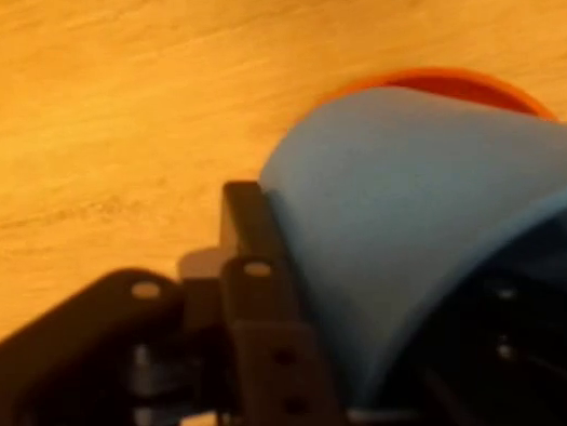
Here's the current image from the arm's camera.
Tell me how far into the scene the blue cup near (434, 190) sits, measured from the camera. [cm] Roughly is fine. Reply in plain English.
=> Around 12 centimeters.
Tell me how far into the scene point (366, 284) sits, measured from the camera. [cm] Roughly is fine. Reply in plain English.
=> Around 12 centimeters.
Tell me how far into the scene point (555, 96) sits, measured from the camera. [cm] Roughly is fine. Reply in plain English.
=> Around 29 centimeters.
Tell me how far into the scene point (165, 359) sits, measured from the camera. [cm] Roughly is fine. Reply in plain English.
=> Around 12 centimeters.
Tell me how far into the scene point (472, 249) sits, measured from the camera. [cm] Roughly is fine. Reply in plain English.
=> Around 11 centimeters.
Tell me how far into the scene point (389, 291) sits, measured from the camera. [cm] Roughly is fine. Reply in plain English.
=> Around 12 centimeters.
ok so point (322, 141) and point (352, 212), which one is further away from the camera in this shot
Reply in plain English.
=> Point (322, 141) is deeper.
